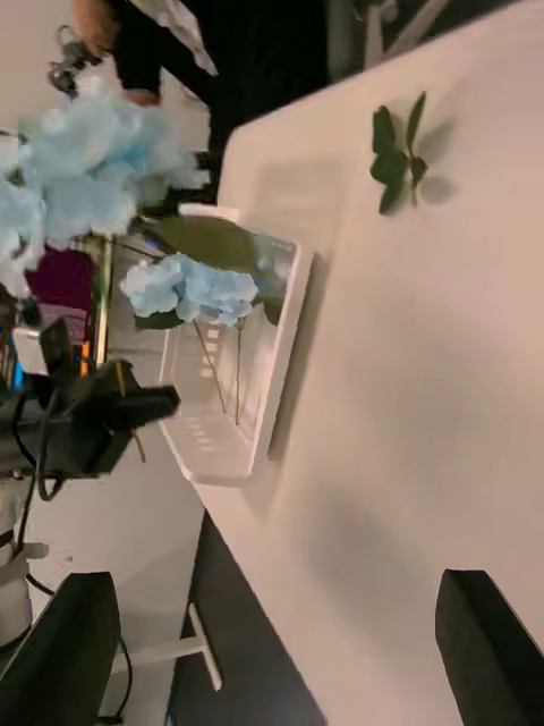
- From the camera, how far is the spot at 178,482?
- approx. 2.705 meters
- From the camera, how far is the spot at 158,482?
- approx. 2.638 meters
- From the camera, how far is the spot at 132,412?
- approx. 0.402 meters
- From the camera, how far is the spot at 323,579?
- approx. 0.529 meters
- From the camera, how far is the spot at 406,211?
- approx. 0.442 meters
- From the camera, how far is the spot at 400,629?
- approx. 0.416 meters
